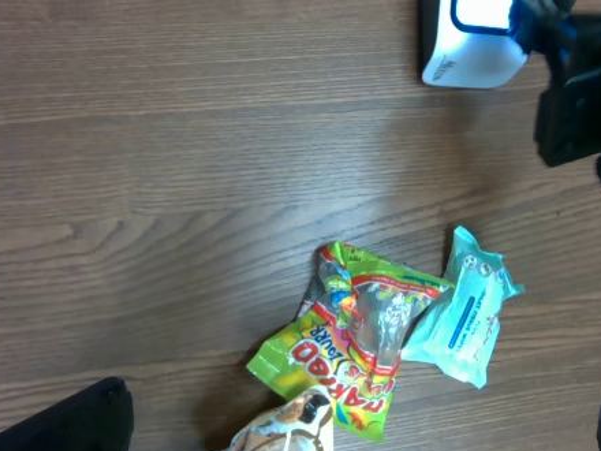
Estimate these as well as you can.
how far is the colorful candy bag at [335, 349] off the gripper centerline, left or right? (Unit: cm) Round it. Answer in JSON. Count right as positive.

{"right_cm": -2}

